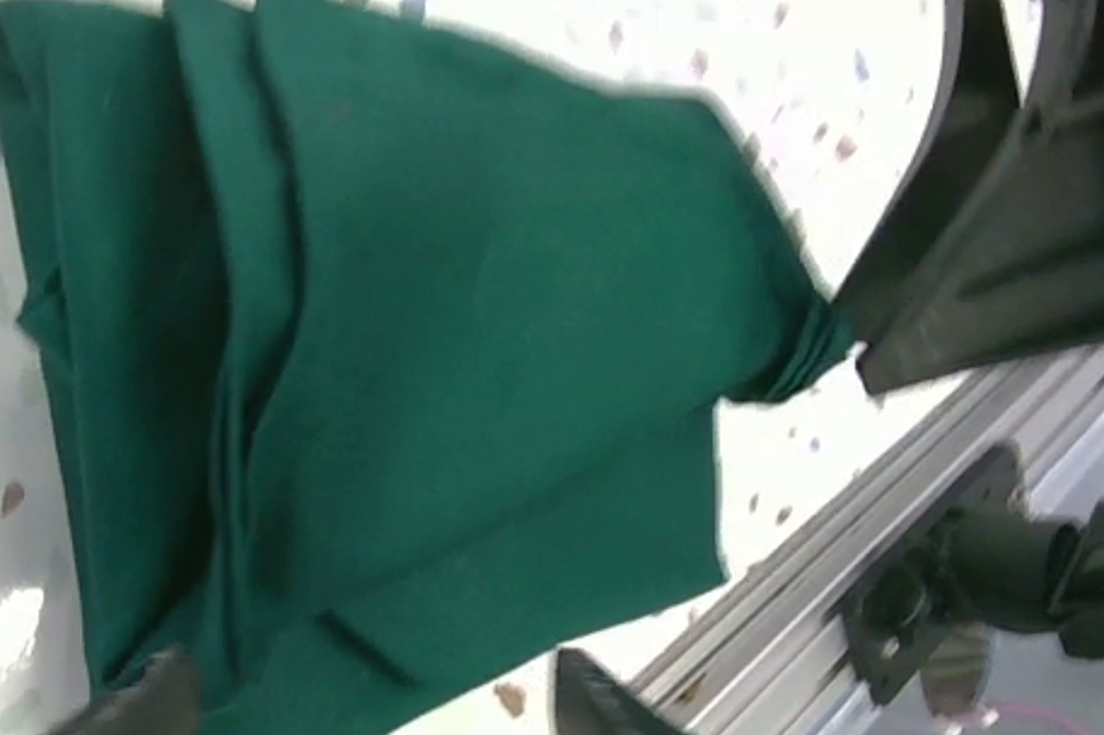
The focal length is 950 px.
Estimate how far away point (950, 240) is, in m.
0.262
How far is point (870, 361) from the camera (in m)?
0.280
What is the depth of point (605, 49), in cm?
36.1
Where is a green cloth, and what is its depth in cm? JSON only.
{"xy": [397, 308], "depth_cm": 21.9}
